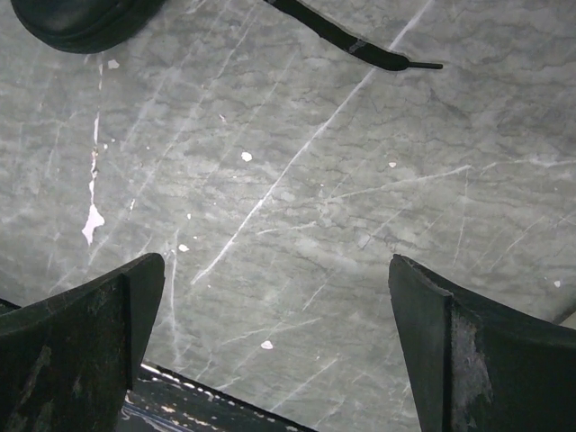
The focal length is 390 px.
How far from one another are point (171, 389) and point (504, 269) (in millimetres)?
310

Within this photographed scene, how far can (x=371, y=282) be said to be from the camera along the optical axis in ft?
0.931

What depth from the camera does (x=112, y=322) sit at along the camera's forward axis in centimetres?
10.7

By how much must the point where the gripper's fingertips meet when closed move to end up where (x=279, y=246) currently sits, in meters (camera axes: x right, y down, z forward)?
(-0.002, 0.004, 0.141)

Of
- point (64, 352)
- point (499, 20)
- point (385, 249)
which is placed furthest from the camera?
point (385, 249)

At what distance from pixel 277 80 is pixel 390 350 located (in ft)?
0.706

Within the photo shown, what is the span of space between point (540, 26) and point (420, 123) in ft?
0.253

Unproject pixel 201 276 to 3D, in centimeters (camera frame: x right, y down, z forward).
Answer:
(-7.0, 4.9, 31.7)

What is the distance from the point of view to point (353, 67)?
23.4 centimetres

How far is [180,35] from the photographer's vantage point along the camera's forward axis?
0.251 metres

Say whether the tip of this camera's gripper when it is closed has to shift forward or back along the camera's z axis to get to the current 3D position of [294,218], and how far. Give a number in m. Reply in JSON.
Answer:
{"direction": "forward", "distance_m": 0.130}

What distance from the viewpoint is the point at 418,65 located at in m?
0.223

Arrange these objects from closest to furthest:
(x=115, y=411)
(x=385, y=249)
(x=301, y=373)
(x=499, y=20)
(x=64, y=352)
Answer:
(x=64, y=352)
(x=115, y=411)
(x=499, y=20)
(x=385, y=249)
(x=301, y=373)

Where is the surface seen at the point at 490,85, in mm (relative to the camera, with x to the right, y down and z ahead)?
(116, -74, 220)

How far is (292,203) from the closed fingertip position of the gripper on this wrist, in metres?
0.129

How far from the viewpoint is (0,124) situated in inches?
12.16

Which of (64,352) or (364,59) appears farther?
(364,59)

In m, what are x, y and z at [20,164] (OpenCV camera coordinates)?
(-0.220, -0.042, 0.319)

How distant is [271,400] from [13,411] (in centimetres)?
31.1

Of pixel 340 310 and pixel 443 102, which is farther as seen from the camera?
pixel 340 310

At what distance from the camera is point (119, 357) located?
0.362 feet

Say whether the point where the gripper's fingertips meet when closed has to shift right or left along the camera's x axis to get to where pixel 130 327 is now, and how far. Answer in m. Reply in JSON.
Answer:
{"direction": "left", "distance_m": 0.043}

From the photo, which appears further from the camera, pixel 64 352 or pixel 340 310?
pixel 340 310

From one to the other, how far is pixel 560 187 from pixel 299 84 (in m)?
0.170

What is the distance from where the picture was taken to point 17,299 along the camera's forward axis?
0.380 meters

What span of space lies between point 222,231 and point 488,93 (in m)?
0.199

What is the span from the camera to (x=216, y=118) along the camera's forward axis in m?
0.265
